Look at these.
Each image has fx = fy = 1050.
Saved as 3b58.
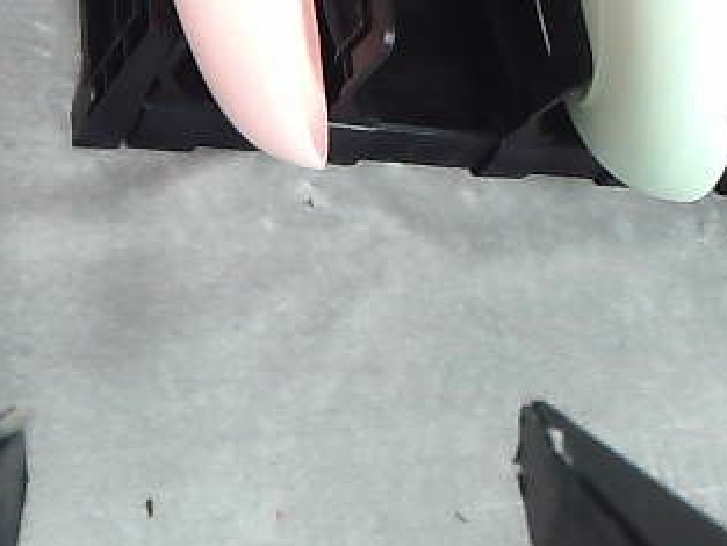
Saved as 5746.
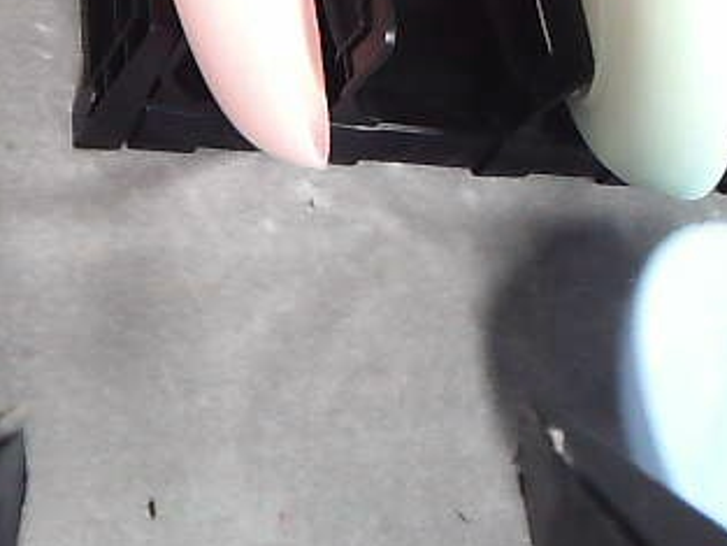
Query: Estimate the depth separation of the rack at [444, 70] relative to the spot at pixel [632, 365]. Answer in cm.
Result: 5.5
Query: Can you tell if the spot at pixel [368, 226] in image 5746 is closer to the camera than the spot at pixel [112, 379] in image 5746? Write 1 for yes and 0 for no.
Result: 0
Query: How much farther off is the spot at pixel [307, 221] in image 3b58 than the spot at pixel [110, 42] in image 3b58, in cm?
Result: 5.8
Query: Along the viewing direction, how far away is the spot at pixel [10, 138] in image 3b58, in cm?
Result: 33.2
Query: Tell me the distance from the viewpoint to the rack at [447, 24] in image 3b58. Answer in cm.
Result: 42.4
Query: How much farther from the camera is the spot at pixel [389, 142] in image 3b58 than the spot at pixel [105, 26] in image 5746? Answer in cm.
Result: 6.0
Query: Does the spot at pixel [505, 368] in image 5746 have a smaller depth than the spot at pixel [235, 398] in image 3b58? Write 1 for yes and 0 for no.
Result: 0
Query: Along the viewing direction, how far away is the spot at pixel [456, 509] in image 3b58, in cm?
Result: 37.4
